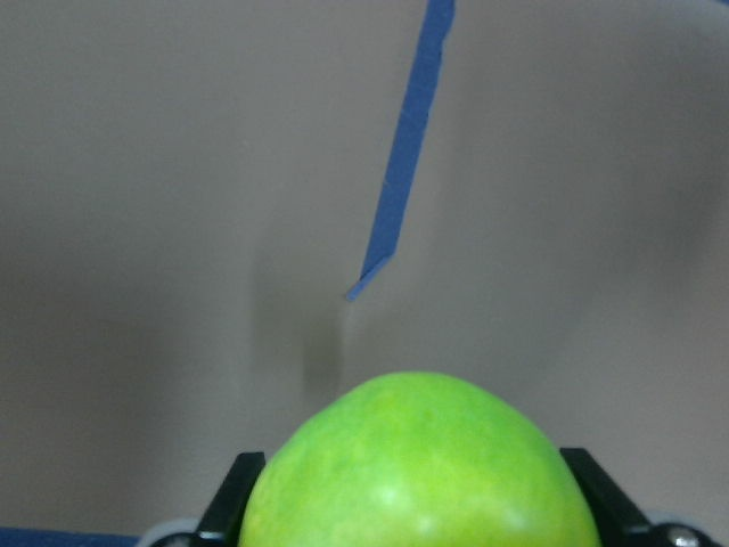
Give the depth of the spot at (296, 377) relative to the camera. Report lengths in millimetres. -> Around 183 mm.
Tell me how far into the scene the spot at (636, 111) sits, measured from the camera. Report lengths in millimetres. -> Around 191 mm.
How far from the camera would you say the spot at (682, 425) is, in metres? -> Around 0.222 m.
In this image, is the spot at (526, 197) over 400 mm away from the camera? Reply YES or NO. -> NO.
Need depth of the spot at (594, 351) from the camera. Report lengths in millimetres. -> Around 206 mm.
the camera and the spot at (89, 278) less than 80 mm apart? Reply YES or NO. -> NO.
